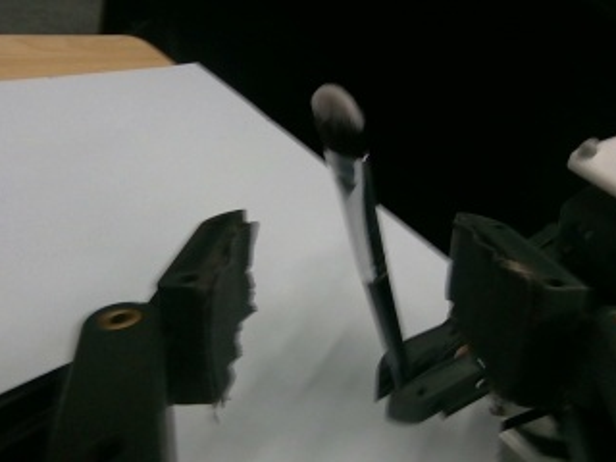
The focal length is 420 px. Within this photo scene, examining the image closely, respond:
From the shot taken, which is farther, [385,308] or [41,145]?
[41,145]

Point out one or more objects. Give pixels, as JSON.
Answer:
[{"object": "brush", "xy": [368, 239]}]

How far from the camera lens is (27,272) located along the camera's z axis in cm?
24.3

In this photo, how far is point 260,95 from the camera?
4.284 ft

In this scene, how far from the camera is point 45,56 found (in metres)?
0.429

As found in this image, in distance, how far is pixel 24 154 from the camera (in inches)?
11.84

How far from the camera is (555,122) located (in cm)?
95.2

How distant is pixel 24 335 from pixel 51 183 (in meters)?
0.122

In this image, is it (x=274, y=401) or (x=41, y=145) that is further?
(x=41, y=145)

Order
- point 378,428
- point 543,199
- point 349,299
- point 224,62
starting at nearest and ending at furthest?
point 378,428 → point 349,299 → point 543,199 → point 224,62

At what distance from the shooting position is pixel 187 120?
1.438 ft

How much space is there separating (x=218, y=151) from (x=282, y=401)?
0.854 ft

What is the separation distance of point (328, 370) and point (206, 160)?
0.230 meters

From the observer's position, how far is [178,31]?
1.379 meters

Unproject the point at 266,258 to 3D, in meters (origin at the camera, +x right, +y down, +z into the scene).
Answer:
(-0.035, 0.024, 0.352)

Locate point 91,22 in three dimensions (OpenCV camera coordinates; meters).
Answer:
(-0.914, -0.883, 1.748)

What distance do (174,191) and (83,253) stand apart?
0.333 feet

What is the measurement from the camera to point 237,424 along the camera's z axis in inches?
9.54
